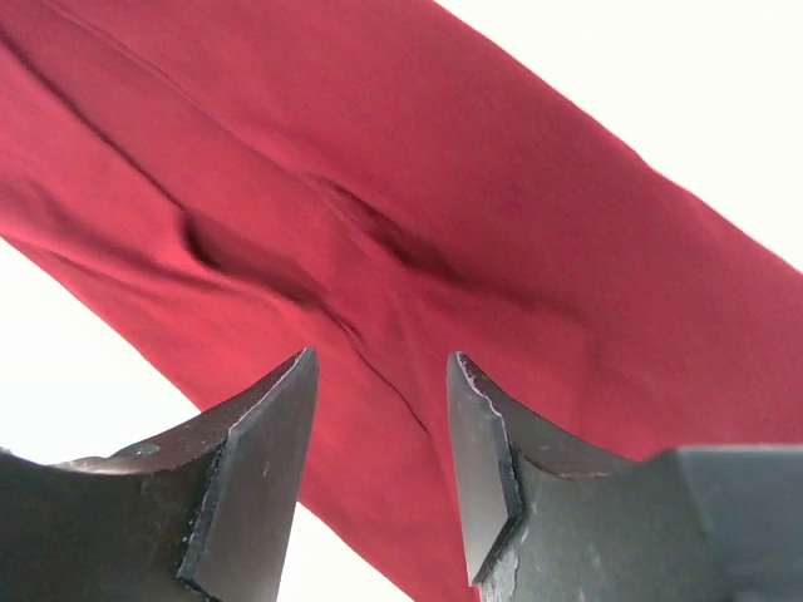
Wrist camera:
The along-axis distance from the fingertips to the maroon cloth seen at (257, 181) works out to 11.4 cm.
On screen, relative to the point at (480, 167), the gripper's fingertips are lower.
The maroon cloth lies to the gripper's left.
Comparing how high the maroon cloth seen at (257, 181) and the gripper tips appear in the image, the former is higher.
